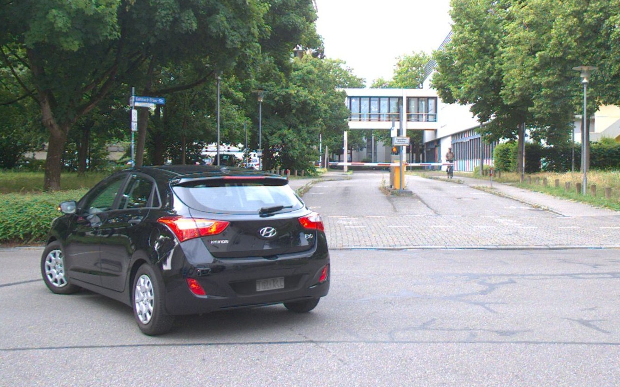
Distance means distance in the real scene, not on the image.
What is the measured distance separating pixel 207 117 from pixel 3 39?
22112mm

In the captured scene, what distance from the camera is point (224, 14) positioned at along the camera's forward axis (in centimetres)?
2055

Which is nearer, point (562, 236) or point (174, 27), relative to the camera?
point (562, 236)

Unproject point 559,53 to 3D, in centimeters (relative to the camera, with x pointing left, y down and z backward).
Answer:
(-1088, -582, -3177)

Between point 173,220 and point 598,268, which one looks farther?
point 598,268

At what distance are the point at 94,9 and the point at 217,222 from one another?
12229 mm

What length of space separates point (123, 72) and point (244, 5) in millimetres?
6733

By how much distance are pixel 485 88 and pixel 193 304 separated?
34.1 metres

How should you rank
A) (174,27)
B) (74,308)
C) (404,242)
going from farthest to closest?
(174,27) → (404,242) → (74,308)

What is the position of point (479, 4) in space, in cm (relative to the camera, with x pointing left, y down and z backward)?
(-931, -986, -4010)

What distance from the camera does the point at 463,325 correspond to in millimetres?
7068

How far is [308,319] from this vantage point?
7.09 metres

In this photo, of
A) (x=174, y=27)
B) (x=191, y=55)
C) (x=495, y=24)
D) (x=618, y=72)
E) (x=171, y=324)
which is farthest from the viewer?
(x=495, y=24)

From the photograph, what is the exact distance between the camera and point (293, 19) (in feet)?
83.8

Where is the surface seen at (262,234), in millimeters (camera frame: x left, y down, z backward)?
(409, 339, -6522)

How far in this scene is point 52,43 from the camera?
18390 millimetres

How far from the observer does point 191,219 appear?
6443 millimetres

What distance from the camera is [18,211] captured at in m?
14.8

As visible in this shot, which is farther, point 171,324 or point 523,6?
point 523,6

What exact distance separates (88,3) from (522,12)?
73.1 feet

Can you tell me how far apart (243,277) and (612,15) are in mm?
29743

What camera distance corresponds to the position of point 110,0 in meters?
17.6

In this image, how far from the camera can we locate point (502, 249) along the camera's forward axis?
13747 millimetres
